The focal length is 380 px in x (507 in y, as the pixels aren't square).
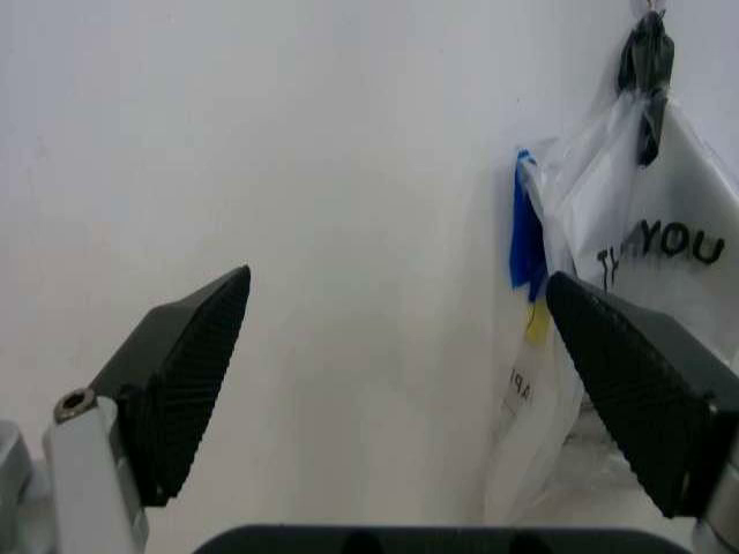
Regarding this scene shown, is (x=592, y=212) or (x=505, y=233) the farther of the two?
(x=505, y=233)

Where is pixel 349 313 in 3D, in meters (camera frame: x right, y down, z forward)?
(-0.019, 0.028, 0.425)

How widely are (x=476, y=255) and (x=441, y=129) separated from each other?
0.368 feet

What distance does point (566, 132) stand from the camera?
1.321 feet

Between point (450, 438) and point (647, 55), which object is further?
point (450, 438)

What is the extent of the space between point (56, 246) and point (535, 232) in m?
0.502

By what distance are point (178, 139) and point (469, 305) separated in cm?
33.7

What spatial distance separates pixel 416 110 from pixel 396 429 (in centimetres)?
28.1

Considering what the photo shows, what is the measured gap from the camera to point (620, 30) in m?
0.385

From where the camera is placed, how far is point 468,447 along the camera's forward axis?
0.481 metres

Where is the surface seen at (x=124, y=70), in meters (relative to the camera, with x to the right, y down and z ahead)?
(-0.228, -0.148, 0.351)

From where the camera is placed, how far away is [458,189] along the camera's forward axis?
1.332 ft

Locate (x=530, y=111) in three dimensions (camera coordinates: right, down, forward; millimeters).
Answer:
(173, -133, 394)

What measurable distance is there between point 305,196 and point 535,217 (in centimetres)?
24.5

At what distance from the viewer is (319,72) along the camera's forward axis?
0.367 m

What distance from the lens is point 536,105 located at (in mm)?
394

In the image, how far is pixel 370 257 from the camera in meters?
0.413

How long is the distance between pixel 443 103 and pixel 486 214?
0.102 meters

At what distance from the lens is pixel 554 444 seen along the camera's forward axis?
35.4 cm

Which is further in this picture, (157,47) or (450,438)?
(450,438)

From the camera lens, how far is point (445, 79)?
0.379 m
